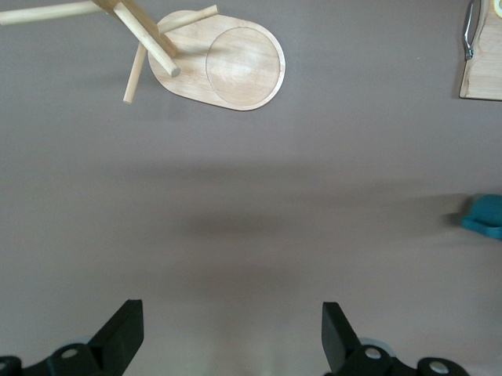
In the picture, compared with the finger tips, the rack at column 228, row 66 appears higher.
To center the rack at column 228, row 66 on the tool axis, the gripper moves 0.031 m left and 0.236 m up.
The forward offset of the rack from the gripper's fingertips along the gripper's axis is 0.350 m.
